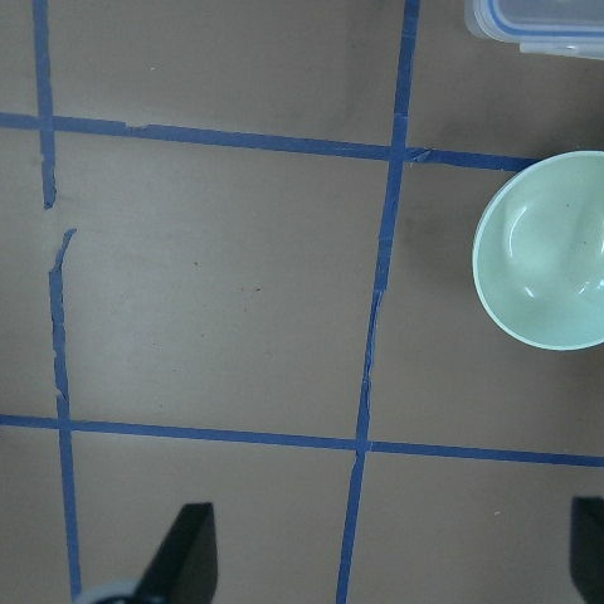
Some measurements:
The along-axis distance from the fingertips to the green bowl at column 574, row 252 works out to 286 mm.
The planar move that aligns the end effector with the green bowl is 157 mm right and 64 mm up.
